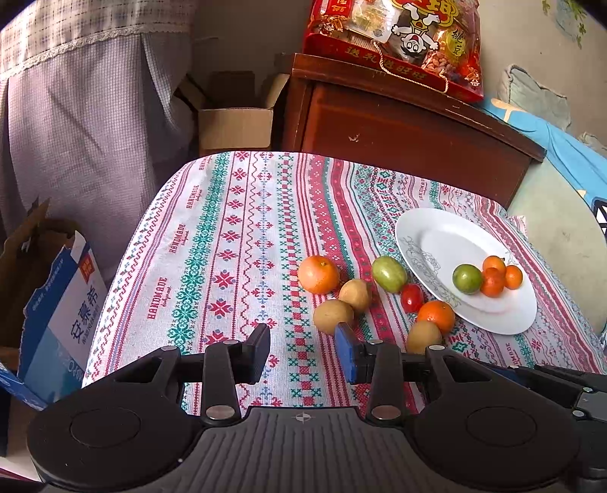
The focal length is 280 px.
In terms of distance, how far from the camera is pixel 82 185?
1.033 feet

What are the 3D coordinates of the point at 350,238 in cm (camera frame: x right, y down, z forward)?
(4.8, -2.6, 29.4)

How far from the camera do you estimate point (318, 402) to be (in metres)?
0.16

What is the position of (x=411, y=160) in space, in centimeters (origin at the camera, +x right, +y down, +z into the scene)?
(15.6, -15.0, 37.5)

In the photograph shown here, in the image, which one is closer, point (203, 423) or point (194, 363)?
point (203, 423)

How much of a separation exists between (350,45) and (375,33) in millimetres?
55

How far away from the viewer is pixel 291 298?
223 mm

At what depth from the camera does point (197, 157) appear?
1.477 ft

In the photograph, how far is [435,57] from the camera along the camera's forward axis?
416 mm

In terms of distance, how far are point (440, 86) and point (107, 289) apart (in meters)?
0.77

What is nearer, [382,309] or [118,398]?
[118,398]

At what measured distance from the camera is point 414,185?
0.39 m

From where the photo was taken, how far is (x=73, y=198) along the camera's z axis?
1.029 ft

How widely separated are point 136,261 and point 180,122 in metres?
0.27

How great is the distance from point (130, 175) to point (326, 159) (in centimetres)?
28.8

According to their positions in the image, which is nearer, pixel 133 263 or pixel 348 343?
pixel 348 343

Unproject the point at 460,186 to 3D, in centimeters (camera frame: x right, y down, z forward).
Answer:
(26.7, -13.0, 42.0)

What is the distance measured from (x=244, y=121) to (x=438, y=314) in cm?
40.6

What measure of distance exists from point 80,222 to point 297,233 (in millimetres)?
352

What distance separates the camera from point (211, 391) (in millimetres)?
70

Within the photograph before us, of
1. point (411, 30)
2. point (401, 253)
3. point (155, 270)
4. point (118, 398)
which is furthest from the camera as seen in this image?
point (411, 30)

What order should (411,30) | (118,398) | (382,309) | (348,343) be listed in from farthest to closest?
(411,30), (382,309), (348,343), (118,398)

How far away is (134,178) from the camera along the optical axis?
0.35 m
